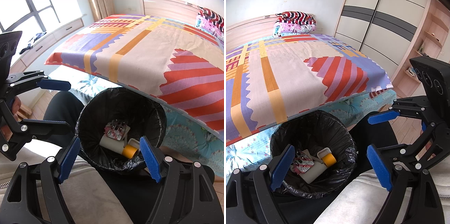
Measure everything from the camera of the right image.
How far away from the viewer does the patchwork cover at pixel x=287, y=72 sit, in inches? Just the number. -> 9.1
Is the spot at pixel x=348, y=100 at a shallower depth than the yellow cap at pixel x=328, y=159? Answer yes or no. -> No.
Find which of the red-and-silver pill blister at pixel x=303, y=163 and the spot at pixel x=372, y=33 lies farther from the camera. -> spot at pixel x=372, y=33
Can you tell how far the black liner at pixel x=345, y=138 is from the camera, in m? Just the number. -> 0.318
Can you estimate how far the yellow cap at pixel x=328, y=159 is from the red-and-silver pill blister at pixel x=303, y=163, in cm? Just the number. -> 9.2
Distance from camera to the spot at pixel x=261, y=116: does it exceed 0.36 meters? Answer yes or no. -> No.
